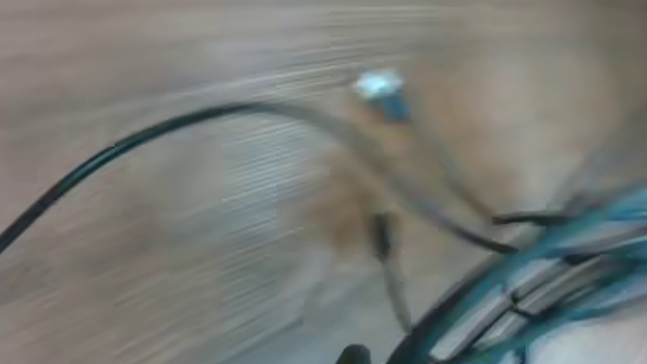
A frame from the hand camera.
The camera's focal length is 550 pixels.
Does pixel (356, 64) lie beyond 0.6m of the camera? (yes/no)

No

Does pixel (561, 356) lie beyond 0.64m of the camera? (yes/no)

No

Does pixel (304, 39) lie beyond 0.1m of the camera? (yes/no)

Yes

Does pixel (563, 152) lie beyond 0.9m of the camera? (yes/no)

No

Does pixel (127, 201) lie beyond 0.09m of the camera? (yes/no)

Yes

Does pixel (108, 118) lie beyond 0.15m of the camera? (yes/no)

Yes

